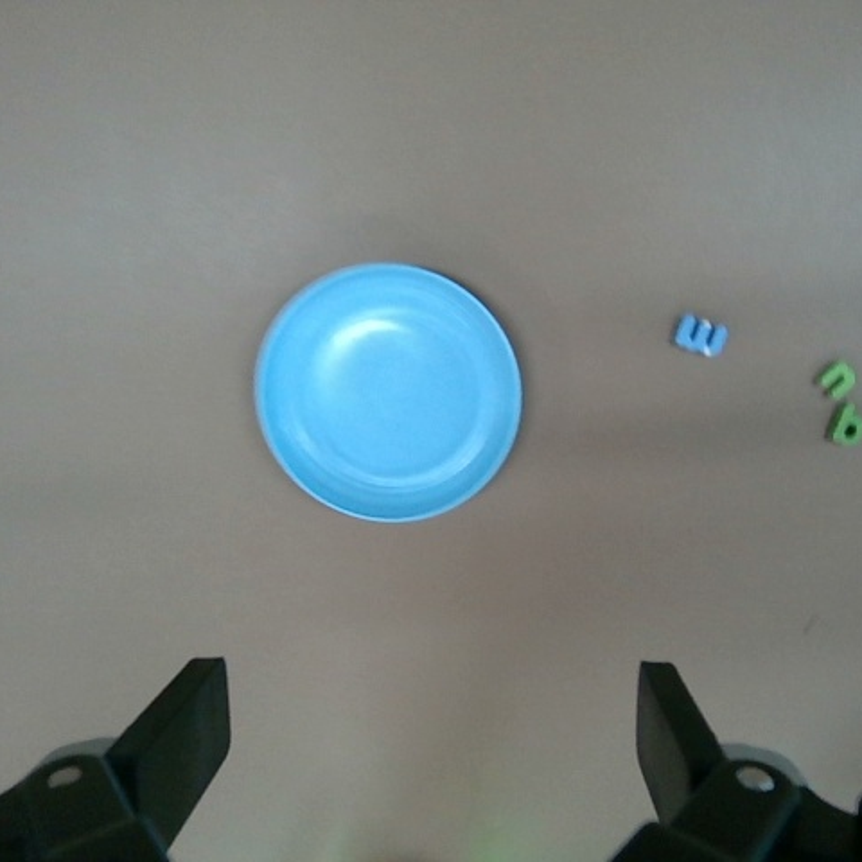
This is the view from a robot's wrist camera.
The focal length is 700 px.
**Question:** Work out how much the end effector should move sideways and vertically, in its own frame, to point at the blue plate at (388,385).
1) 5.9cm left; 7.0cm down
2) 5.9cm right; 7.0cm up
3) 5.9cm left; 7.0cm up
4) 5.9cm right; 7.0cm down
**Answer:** 3

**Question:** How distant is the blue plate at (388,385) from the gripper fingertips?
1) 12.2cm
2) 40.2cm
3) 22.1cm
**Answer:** 2

